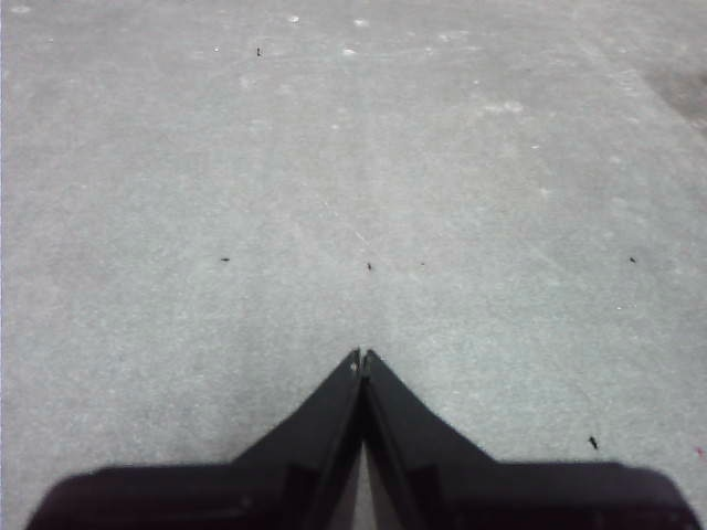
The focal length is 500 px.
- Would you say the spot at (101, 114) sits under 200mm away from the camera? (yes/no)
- no
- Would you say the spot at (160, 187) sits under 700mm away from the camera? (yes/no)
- yes
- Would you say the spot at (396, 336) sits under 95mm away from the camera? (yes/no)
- no
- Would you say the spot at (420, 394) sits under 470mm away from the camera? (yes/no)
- yes
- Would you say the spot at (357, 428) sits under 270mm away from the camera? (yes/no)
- yes
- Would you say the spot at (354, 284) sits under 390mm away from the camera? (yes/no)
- yes
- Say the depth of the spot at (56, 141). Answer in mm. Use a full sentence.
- The estimated depth of the spot at (56, 141) from the camera is 306mm.
